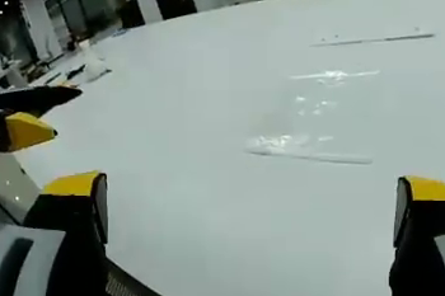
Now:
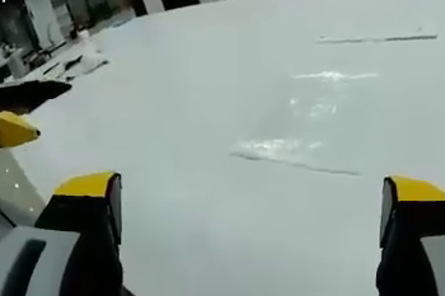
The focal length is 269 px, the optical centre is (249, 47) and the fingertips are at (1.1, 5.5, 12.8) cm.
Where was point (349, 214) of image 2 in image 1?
[359, 203]
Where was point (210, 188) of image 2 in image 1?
[219, 184]
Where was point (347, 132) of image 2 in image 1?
[351, 127]
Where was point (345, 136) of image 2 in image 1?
[349, 130]
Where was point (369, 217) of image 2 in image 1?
[380, 211]
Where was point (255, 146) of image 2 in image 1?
[263, 143]
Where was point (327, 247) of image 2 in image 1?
[339, 236]
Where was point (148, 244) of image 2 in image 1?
[156, 239]
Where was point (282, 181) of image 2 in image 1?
[291, 174]
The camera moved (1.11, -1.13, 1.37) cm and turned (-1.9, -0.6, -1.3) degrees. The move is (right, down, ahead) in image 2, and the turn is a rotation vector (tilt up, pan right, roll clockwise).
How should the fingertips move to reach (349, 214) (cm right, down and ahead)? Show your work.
Same point in image 1: (359, 203)
Lens distortion: too large to triangulate
Depth by eye ≈ 21.3 cm
Right of the camera ≈ 9.8 cm
Down from the camera ≈ 16.3 cm
Offset = (right, down, depth) − fingertips = (9.8, 16.3, 21.3) − (1.1, 5.5, 12.8) = (8.7, 10.8, 8.5) cm
Between the fingers? no
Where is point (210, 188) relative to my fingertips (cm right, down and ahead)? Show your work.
Same point in image 1: (219, 184)
Lens distortion: too large to triangulate
Depth by eye ≈ 29.2 cm
Right of the camera ≈ -4.7 cm
Down from the camera ≈ 17.2 cm
Offset = (right, down, depth) − fingertips = (-4.7, 17.2, 29.2) − (1.1, 5.5, 12.8) = (-5.8, 11.7, 16.4) cm
Between the fingers? no
